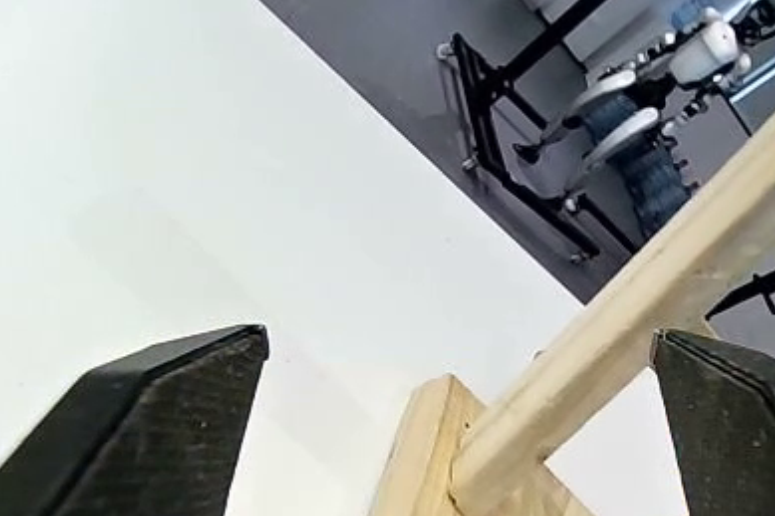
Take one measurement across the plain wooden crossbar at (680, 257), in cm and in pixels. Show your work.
Actual size ≈ 2.9 cm
Edge pixels: (657, 235), (720, 296)
Size in pixels = √((720 - 657)² + (296 - 235)²) = 88 px
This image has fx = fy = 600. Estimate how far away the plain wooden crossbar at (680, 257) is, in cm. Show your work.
Distance = focal length · actual size / size in pixels = 600 · 2.9 / 88 = 19.8 cm
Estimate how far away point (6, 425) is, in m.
0.165
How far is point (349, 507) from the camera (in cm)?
24.2
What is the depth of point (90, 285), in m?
0.205
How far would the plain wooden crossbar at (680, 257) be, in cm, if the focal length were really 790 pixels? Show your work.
Distance = focal length · actual size / size in pixels = 790 · 2.9 / 88 = 26.0 cm
